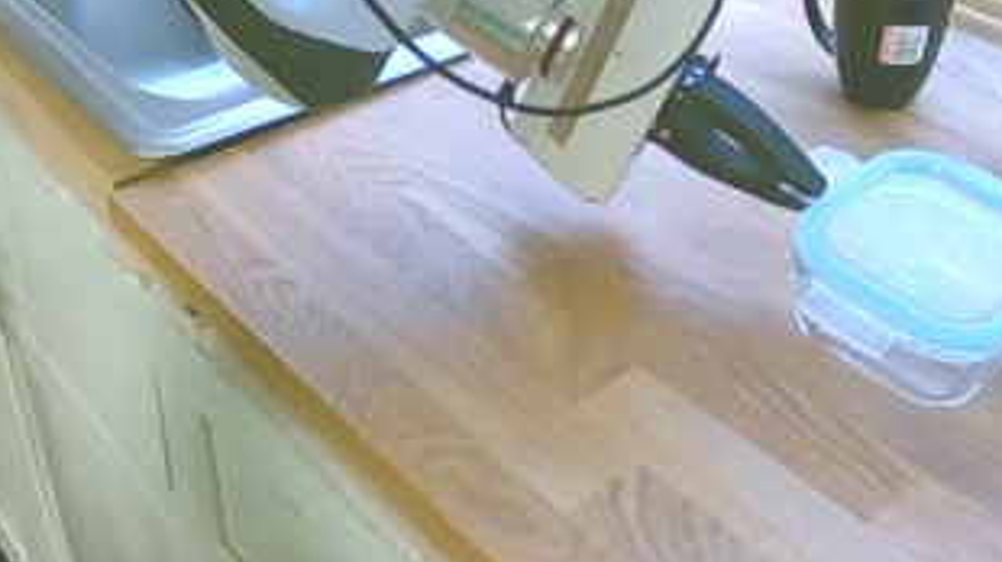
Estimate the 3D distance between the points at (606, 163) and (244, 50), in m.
0.245
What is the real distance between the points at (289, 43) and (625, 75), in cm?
19.9
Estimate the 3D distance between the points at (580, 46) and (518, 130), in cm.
8.7
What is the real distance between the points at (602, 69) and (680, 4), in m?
0.074
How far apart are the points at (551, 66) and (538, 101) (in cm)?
4.6
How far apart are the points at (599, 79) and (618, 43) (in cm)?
3.1
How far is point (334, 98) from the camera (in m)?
0.652
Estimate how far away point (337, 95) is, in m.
0.649
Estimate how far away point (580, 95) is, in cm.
74.9
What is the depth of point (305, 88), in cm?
64.0
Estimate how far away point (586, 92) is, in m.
0.741
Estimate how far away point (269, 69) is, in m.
0.630
